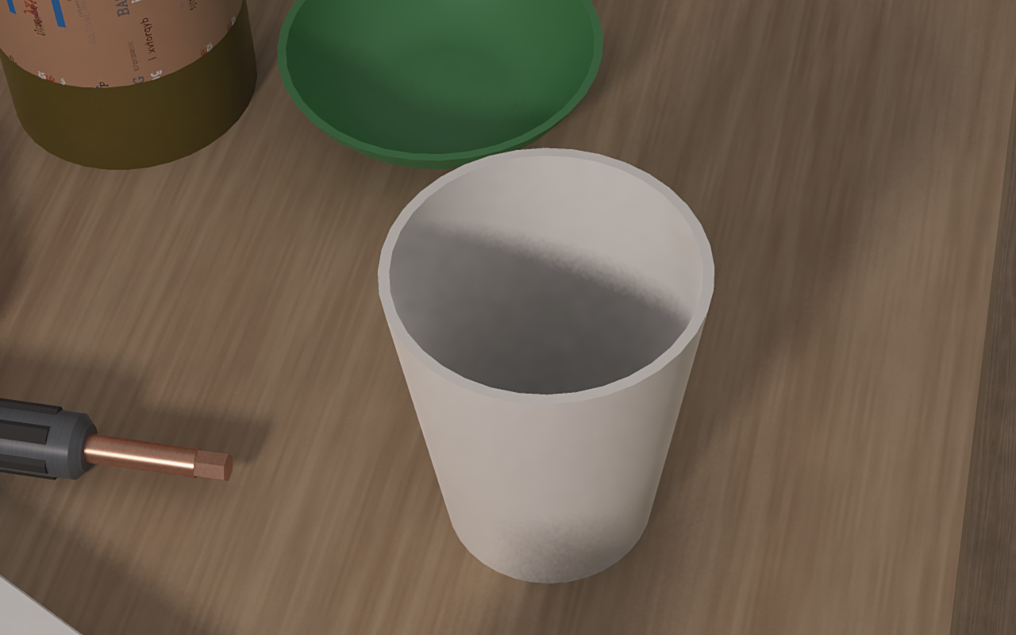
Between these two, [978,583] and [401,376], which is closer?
[401,376]

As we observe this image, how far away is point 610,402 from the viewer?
52.1 centimetres

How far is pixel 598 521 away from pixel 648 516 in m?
0.037

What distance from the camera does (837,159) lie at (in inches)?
28.01

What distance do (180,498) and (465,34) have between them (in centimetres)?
21.7

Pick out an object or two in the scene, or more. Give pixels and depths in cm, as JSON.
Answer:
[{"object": "bowl", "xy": [438, 73], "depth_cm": 73.8}]

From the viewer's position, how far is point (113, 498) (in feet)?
2.063

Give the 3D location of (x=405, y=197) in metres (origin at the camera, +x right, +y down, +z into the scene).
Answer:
(-0.035, -0.041, 0.705)

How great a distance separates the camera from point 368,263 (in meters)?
0.687

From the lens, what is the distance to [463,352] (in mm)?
607

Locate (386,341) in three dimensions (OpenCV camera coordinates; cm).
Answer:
(-3.9, 0.8, 66.5)

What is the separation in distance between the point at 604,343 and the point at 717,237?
0.310 feet

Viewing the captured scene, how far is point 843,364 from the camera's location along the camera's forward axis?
65.5cm

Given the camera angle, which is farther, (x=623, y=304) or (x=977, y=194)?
(x=977, y=194)

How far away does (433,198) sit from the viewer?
56.3cm

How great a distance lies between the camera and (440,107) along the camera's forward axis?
72.7 centimetres

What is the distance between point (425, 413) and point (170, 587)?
10.8 centimetres

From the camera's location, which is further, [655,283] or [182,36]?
[182,36]
